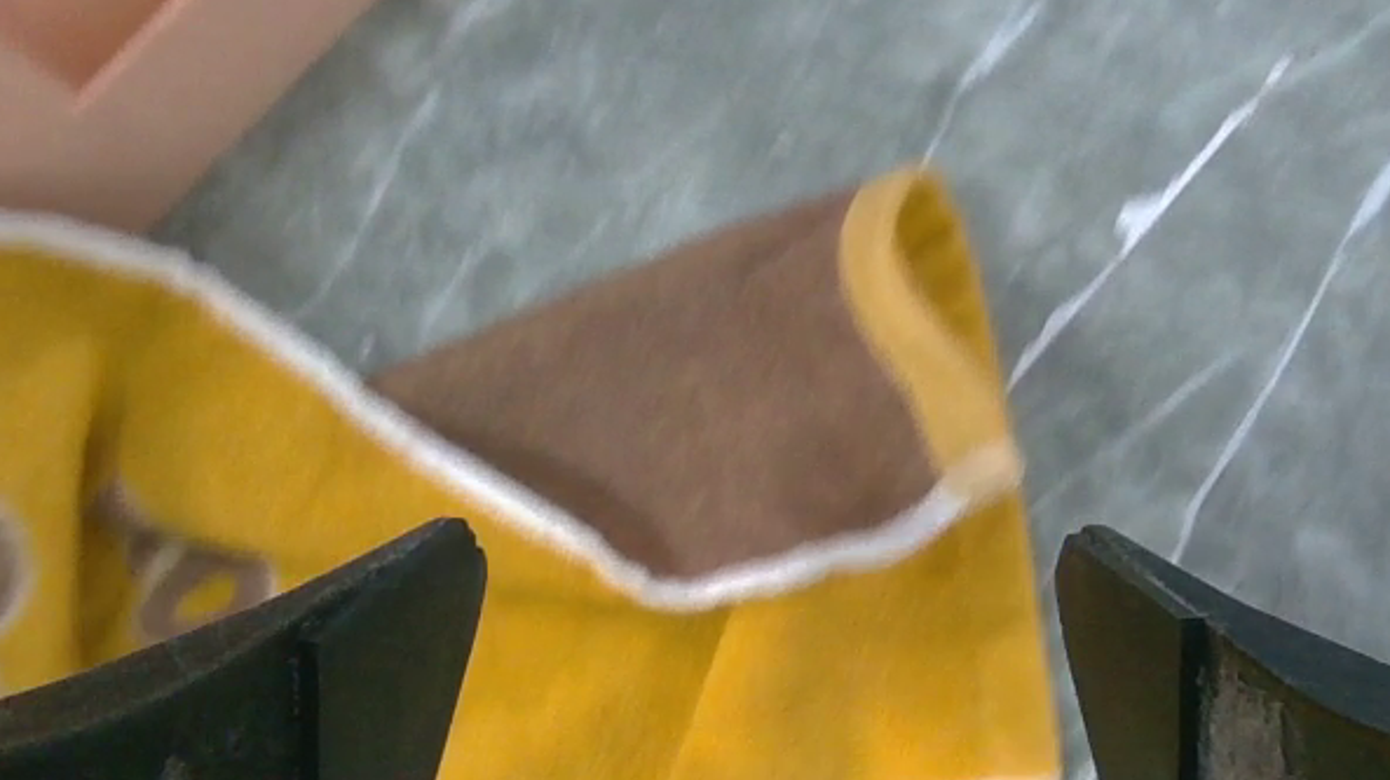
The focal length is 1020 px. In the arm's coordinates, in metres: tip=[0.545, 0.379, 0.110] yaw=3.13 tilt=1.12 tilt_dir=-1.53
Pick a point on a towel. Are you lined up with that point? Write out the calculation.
Towel: at (101, 460)
Going straight down, the gripper lands at: (821, 590)
Gap right in the image ~ -0.178 m
Gap up in the image ~ 0.033 m
Image right, in the arm's axes = (cos(yaw), sin(yaw)) = (cos(3.13), sin(3.13)) = (-1.000, 0.012)
Image up, in the arm's axes = (-sin(yaw), cos(yaw)) = (-0.012, -1.000)
Move = gap right * image right + gap up * image up = -0.178 * (-1.000, 0.012) + 0.033 * (-0.012, -1.000) = (0.178, -0.035) m
Goal = tip + move = (0.545, 0.379) + (0.178, -0.035) = (0.723, 0.344) m
Distance to move = sqrt(0.178**2 + (-0.035)**2) = 0.181 m
Lined up (within 0.02 m)? 0.181 >= 0.02, so no
